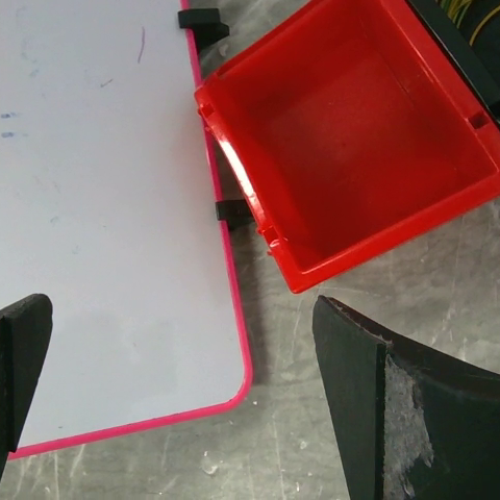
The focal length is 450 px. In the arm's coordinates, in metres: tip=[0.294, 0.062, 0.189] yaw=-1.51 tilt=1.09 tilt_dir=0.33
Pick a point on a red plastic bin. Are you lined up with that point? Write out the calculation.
Red plastic bin: pixel (357, 134)
Going straight down, the gripper lands at: (313, 311)
Error right in the picture ≈ 0.036 m
Error up in the picture ≈ 0.119 m
Picture right, in the arm's axes = (cos(yaw), sin(yaw)) = (cos(-1.51), sin(-1.51)) = (0.061, -0.998)
Picture up, in the arm's axes = (-sin(yaw), cos(yaw)) = (0.998, 0.061)
Move = error right * picture right + error up * picture up = 0.036 * (0.061, -0.998) + 0.119 * (0.998, 0.061) = (0.121, -0.029) m
New position = tip + move = (0.294, 0.062) + (0.121, -0.029) = (0.415, 0.033) m
Distance to move = sqrt(0.121^2 + (-0.029)^2) = 0.124 m
Lined up (within 0.02 m)? 0.124 >= 0.02, so no
